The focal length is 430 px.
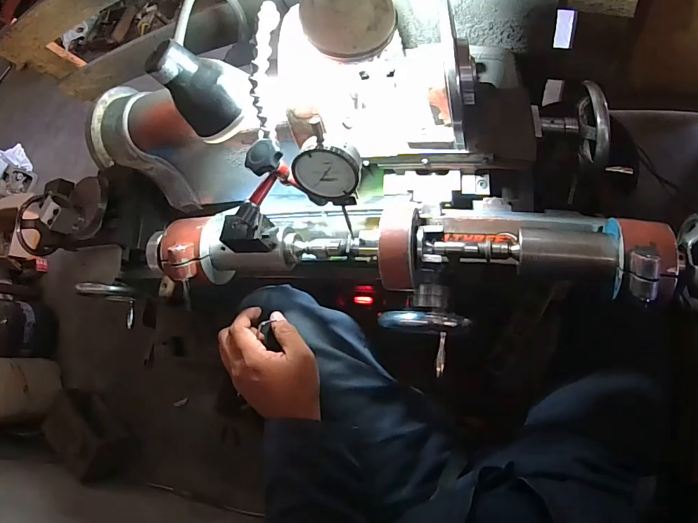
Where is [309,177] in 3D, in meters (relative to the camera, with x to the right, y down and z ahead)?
(-0.032, -0.072, 0.364)

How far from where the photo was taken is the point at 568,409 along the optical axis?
514 millimetres

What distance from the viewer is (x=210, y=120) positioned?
403mm

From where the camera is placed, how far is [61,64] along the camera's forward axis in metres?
0.749

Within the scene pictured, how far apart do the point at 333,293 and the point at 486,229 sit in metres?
0.387

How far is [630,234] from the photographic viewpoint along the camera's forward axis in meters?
0.337

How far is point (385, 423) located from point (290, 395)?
11.9 centimetres

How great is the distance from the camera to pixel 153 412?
1.271 meters

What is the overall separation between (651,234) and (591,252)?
6.5 cm

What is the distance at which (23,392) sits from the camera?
125.8 centimetres

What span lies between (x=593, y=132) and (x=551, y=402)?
0.367 metres

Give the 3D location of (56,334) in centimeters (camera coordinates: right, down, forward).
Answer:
(-121.0, 26.2, 148.3)

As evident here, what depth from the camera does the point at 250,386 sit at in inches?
17.40

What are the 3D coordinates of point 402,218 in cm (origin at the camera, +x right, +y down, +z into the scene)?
(5.0, -4.1, 40.5)

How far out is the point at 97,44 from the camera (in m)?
1.796

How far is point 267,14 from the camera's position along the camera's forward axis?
0.357 m
